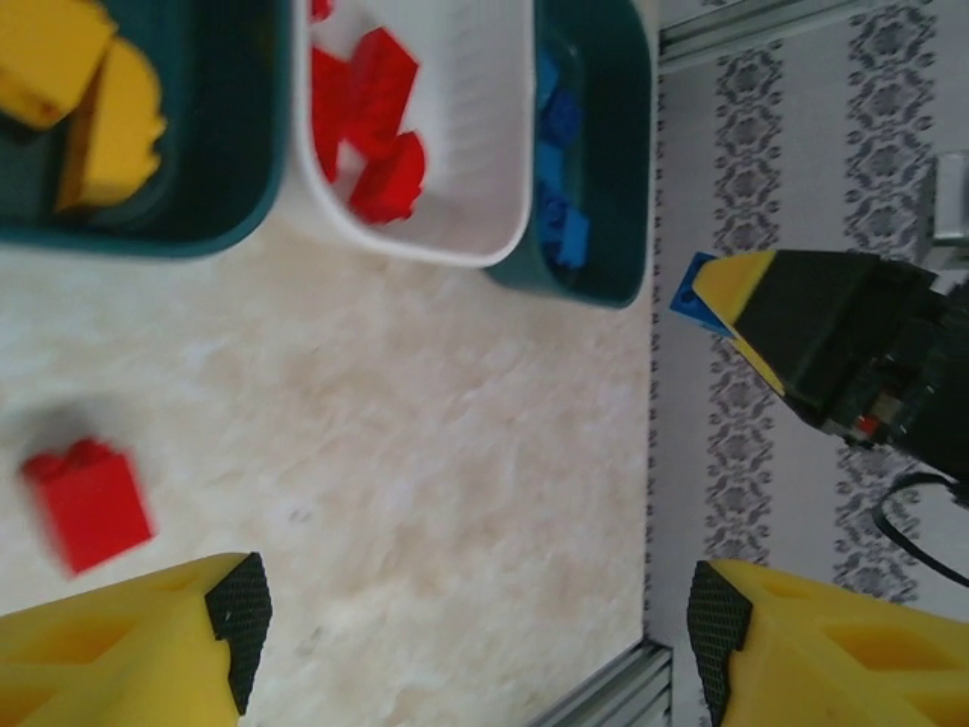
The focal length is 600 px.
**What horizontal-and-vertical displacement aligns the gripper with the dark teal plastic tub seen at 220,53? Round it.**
Move 4 inches to the left and 3 inches up to align with the dark teal plastic tub seen at 220,53.

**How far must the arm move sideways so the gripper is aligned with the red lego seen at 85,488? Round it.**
I'd say 6 inches to the left.

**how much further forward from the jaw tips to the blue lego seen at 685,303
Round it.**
Looks like 8 inches.

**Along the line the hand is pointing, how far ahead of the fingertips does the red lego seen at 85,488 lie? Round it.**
Something like 4 inches.

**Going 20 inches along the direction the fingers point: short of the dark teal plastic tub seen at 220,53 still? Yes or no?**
no

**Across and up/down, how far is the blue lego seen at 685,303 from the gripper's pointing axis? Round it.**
Aligning the claw with the blue lego seen at 685,303 in the gripper's frame takes 4 inches to the right and 1 inch down.

